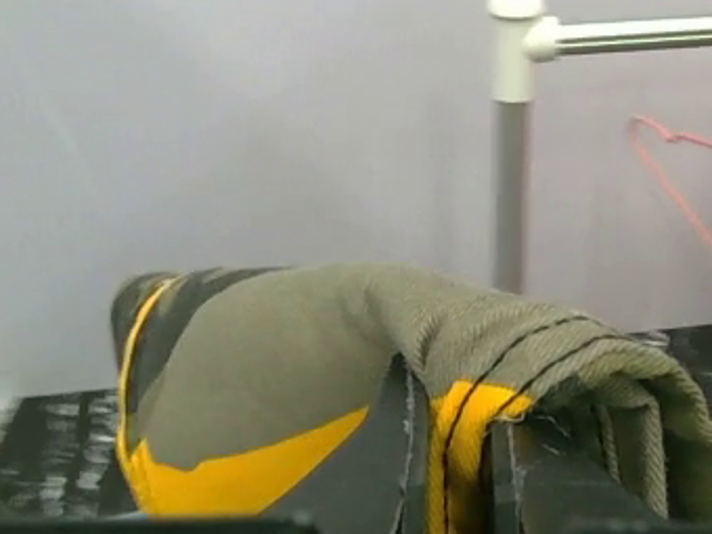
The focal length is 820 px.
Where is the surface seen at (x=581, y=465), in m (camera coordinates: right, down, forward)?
(0.025, 0.023, 0.090)

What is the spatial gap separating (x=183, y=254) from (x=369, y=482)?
0.80m

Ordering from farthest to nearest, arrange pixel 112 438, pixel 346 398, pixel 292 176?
pixel 112 438
pixel 292 176
pixel 346 398

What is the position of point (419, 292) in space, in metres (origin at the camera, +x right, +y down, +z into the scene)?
(0.010, 0.004, 0.130)

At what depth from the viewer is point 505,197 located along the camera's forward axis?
49.2 cm

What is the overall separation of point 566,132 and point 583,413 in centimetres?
71.0

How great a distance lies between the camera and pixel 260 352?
6.36 inches

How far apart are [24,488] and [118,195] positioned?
302mm

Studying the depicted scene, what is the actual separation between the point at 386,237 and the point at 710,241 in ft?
1.15

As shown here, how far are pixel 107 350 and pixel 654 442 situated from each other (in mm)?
886

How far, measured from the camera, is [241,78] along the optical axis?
0.76 meters

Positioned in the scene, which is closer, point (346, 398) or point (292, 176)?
point (346, 398)

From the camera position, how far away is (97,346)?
936mm

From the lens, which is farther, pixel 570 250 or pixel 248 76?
pixel 570 250

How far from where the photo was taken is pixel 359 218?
84.0cm

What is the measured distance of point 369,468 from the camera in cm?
9.2

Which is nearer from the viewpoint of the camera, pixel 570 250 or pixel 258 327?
pixel 258 327

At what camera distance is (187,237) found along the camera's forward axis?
0.85 metres

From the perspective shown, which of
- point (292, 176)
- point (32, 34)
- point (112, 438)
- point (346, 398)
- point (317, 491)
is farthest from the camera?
point (112, 438)

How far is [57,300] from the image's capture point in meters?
0.90

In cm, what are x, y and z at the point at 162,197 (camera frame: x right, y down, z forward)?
(-18.4, -6.7, 82.7)

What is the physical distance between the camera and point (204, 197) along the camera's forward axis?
827mm

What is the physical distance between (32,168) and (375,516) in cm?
80.0
